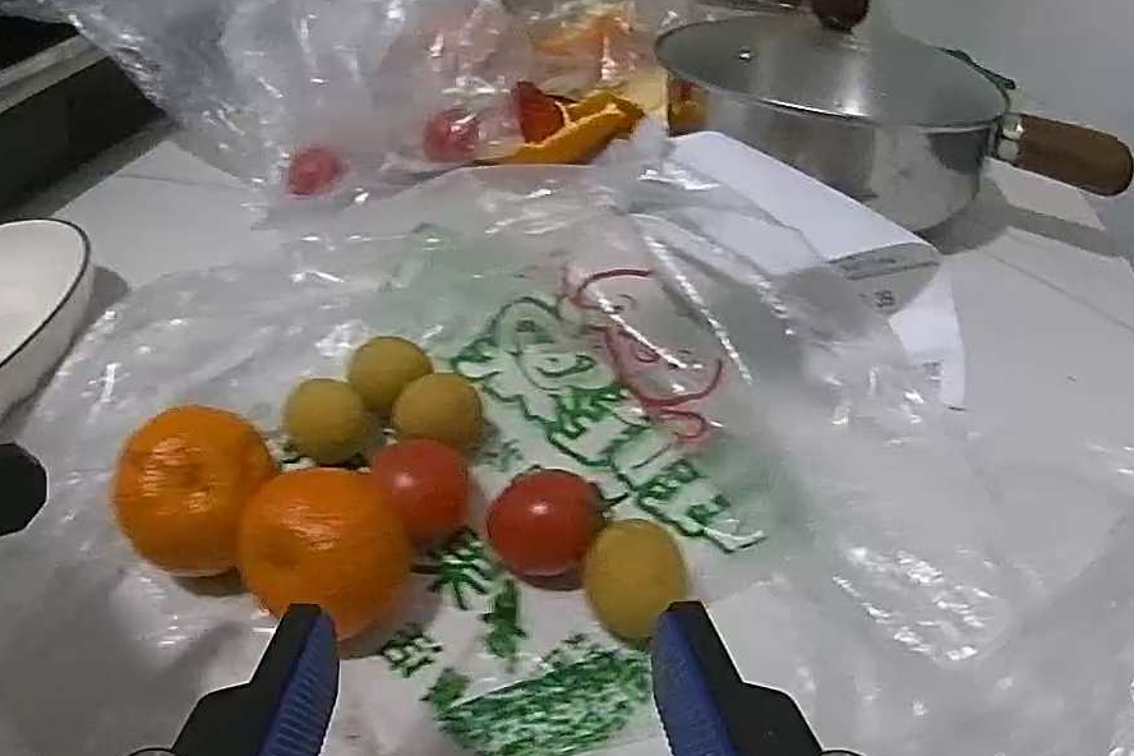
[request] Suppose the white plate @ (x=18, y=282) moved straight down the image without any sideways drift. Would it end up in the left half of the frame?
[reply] yes
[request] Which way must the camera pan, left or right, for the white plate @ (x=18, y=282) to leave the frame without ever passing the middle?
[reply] right
